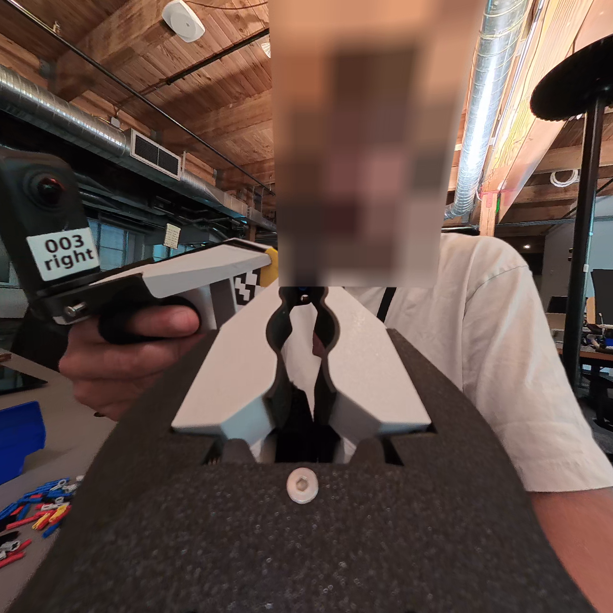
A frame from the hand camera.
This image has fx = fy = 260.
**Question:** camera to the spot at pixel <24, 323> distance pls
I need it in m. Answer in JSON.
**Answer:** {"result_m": 1.093}

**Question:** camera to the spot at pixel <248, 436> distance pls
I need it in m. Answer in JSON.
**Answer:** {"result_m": 0.067}

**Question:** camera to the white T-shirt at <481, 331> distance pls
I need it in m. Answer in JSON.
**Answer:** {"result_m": 0.320}

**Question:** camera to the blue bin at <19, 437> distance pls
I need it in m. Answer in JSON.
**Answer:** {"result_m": 0.336}

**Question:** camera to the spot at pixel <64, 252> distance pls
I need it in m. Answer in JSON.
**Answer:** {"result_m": 0.179}

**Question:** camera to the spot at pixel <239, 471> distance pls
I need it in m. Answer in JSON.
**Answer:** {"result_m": 0.052}

